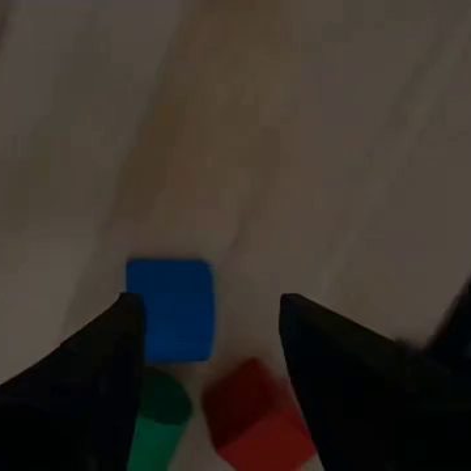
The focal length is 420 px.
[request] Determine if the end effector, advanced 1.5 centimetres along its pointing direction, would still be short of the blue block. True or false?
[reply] True.
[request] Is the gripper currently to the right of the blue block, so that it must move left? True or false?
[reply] True.
